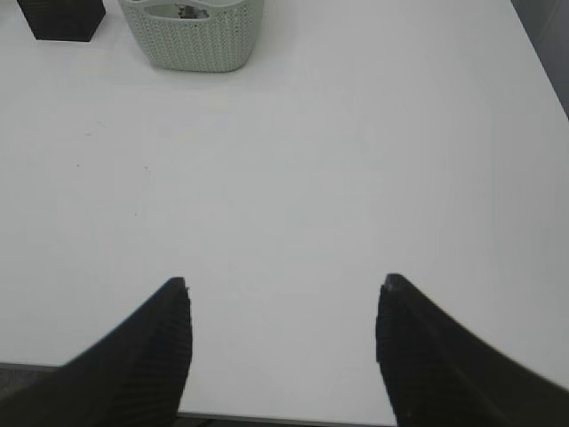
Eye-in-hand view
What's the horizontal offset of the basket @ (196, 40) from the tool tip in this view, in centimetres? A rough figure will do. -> Maybe 9 cm to the left.
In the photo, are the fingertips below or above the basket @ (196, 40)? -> In the photo, the fingertips are below the basket @ (196, 40).
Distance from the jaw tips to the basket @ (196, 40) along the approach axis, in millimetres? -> 408 mm or so.
